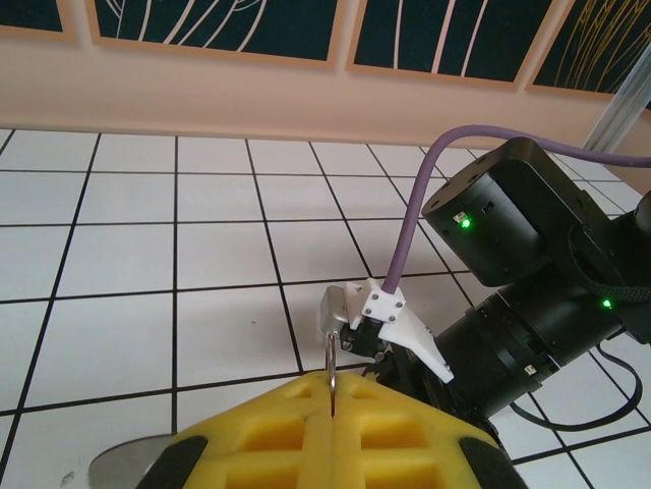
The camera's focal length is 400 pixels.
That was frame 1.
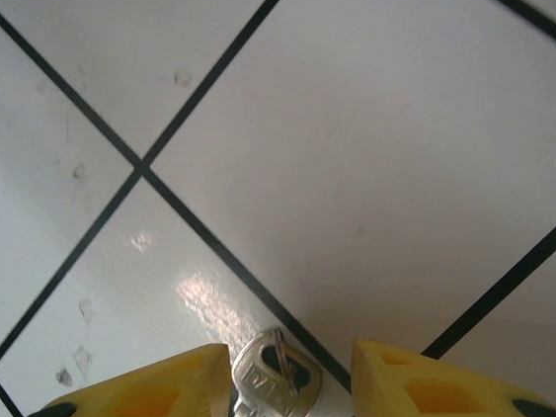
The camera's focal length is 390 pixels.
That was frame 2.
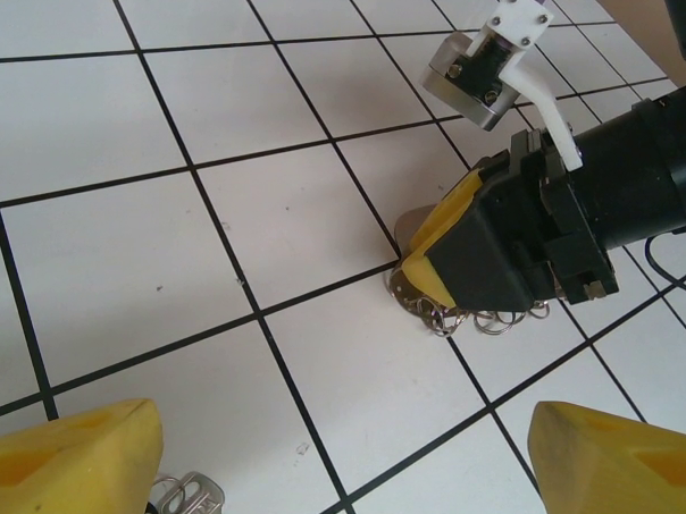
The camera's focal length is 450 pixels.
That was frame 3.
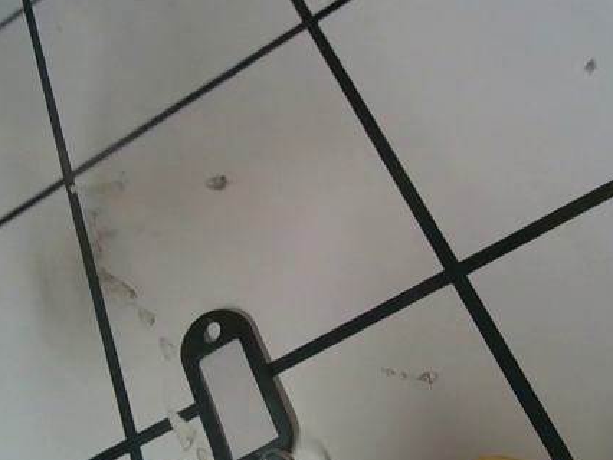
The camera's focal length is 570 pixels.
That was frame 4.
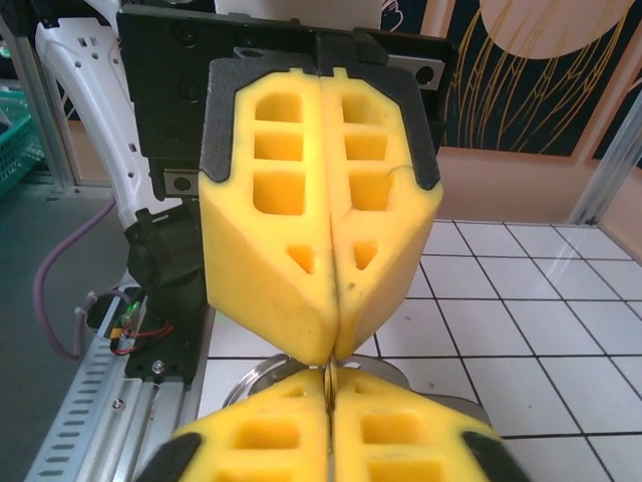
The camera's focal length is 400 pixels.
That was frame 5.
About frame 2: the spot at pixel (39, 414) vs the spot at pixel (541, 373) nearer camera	spot at pixel (39, 414)
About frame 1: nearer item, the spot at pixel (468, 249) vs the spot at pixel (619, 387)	spot at pixel (468, 249)
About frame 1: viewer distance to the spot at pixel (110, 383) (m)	0.297
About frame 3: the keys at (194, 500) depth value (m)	0.188
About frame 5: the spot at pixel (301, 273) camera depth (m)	0.069
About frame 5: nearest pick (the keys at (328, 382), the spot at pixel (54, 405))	keys at (328, 382)
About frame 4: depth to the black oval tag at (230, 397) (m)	0.149
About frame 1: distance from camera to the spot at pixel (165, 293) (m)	0.367
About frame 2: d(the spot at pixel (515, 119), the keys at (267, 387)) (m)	0.097
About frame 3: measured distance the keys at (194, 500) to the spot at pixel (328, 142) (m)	0.228
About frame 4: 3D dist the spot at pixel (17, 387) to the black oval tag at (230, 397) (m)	0.078
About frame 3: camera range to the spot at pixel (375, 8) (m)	0.413
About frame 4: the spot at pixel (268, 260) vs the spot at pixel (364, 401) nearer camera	spot at pixel (364, 401)
